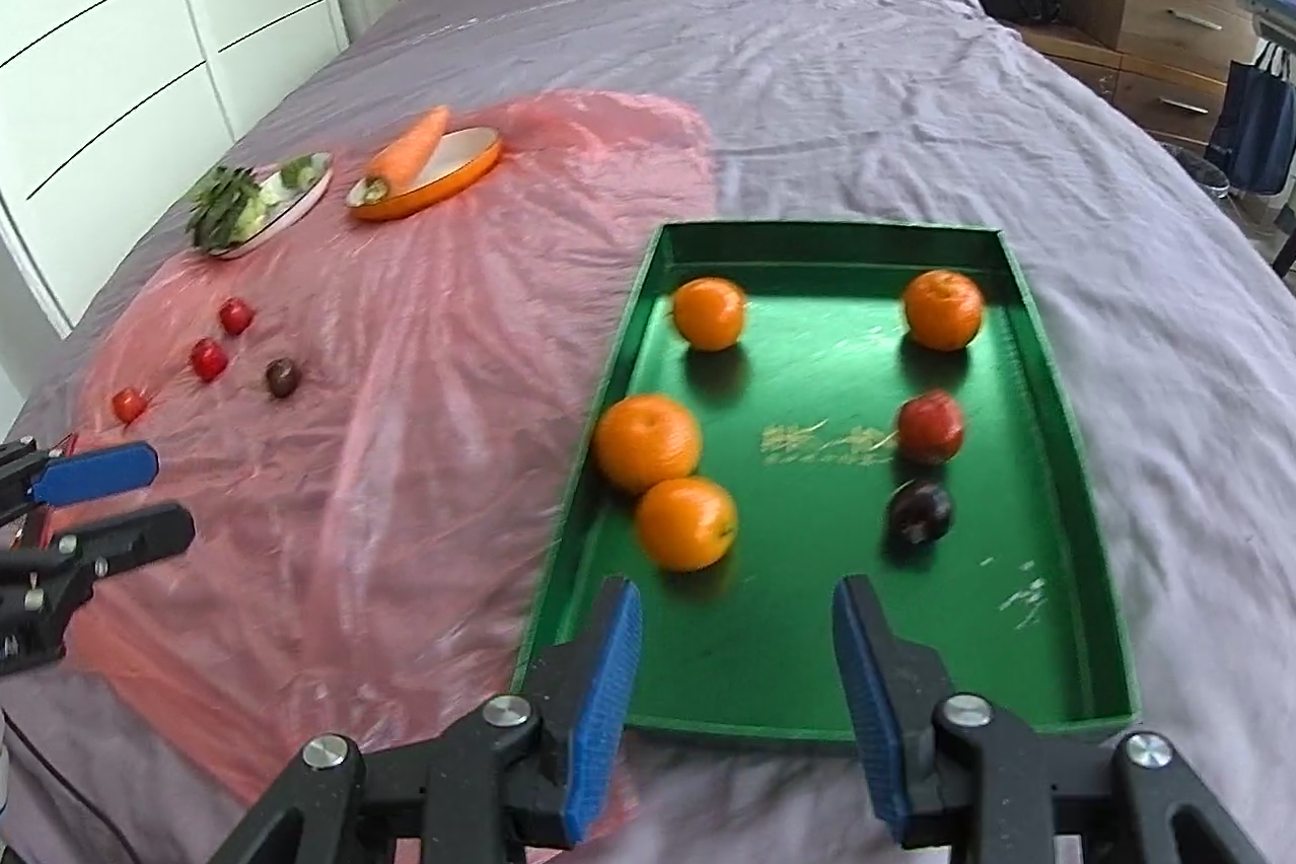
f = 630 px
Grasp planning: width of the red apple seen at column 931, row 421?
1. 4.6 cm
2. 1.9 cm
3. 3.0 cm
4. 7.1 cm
3. 3.0 cm
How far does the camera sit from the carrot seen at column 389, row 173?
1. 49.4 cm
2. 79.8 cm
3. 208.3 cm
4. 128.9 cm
1. 49.4 cm
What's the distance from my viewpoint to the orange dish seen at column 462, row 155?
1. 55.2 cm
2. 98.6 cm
1. 55.2 cm
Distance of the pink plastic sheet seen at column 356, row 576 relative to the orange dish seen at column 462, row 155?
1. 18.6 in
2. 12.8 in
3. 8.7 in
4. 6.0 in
1. 18.6 in
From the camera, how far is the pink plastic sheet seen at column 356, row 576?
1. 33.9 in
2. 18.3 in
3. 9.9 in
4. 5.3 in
3. 9.9 in
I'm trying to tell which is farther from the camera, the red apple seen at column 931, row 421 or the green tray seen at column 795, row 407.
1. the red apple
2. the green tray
2. the green tray
